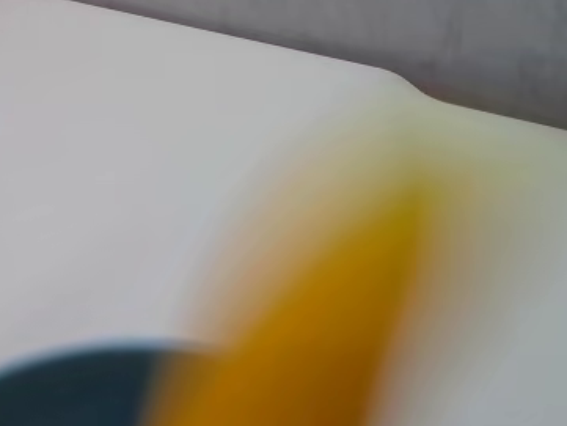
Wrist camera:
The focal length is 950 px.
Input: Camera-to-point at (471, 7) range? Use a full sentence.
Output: From the viewpoint of this photo, the point at (471, 7) is 59.3 centimetres away.
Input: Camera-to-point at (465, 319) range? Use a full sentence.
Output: From the viewpoint of this photo, the point at (465, 319) is 43.2 centimetres away.
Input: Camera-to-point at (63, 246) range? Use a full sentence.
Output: From the viewpoint of this photo, the point at (63, 246) is 50.0 centimetres away.
